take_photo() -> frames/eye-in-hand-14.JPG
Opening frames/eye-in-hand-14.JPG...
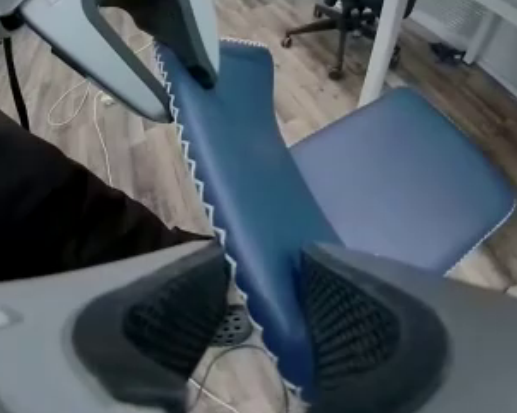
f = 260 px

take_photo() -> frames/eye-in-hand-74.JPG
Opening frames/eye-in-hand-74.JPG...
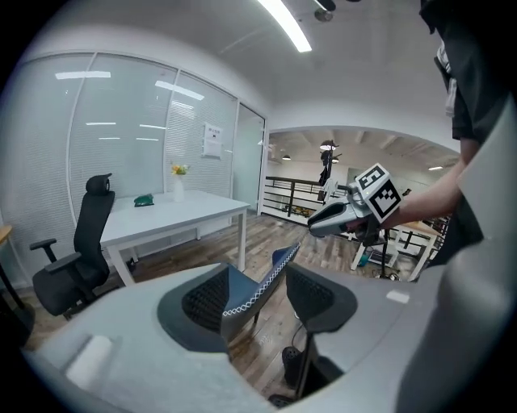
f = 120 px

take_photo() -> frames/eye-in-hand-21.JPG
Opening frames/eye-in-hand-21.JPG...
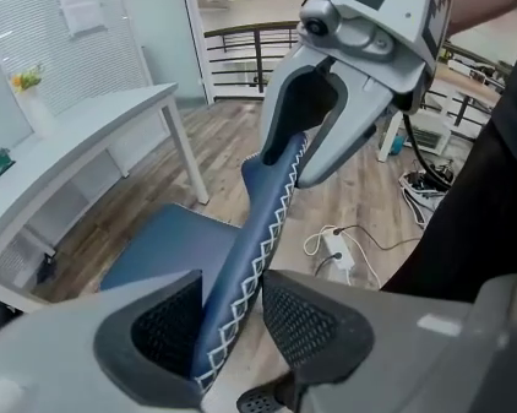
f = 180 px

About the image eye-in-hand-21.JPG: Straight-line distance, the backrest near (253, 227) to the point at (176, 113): 33.1 inches.
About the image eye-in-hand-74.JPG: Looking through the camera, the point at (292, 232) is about 89.8 inches away.
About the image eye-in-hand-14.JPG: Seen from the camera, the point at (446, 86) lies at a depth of 43.0 inches.
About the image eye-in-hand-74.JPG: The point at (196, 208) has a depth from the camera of 33.2 inches.
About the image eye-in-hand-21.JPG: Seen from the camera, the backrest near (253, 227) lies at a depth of 4.3 inches.
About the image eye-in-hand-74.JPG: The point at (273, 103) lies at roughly 104.3 inches from the camera.
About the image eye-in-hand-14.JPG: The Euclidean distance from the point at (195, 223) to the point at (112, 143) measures 23.6 inches.
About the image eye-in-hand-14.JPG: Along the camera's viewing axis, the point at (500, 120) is 38.7 inches out.
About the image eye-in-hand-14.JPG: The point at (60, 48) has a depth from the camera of 3.4 inches.
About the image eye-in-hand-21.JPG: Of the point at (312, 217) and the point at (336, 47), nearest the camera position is the point at (336, 47).
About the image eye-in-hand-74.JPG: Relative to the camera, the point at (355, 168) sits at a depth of 100.5 inches.
